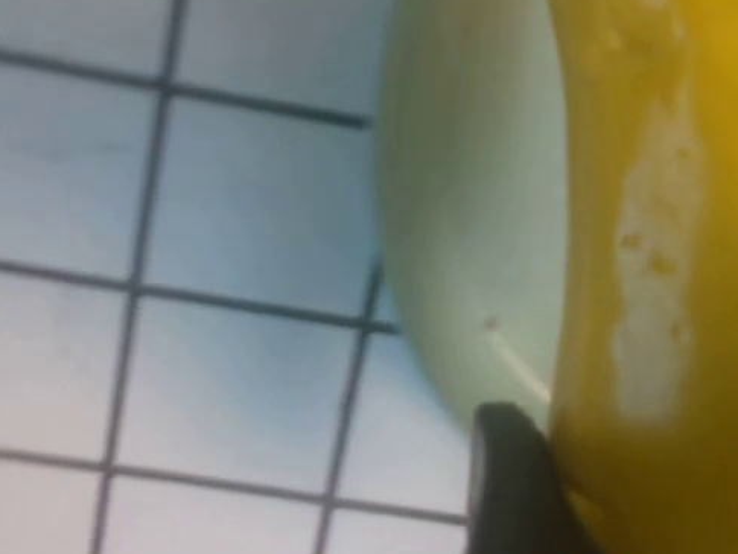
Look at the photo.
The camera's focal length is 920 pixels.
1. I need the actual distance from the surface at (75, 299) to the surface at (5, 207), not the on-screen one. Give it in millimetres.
22 mm
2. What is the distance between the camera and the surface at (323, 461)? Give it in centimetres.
19.8 cm
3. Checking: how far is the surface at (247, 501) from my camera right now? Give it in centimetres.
19.9 cm
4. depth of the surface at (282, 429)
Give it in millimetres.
196 mm
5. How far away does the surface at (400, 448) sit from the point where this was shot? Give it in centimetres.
19.8 cm
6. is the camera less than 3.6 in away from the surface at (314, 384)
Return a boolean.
False
